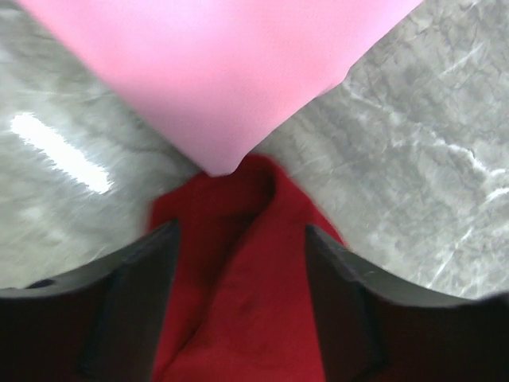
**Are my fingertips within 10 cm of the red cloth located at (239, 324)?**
Yes

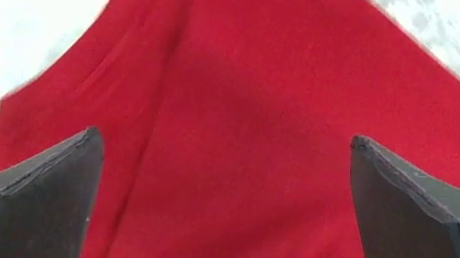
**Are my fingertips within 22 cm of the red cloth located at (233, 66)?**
Yes

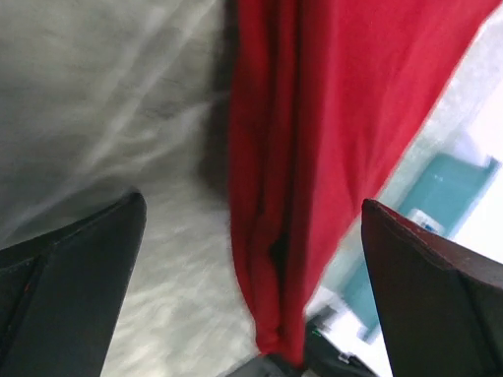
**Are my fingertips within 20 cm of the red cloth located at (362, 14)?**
Yes

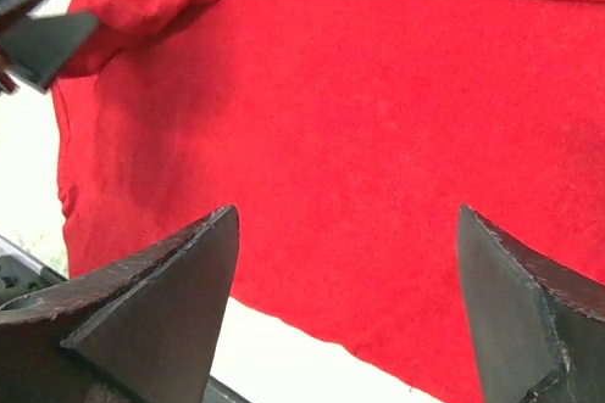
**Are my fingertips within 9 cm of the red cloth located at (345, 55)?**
No

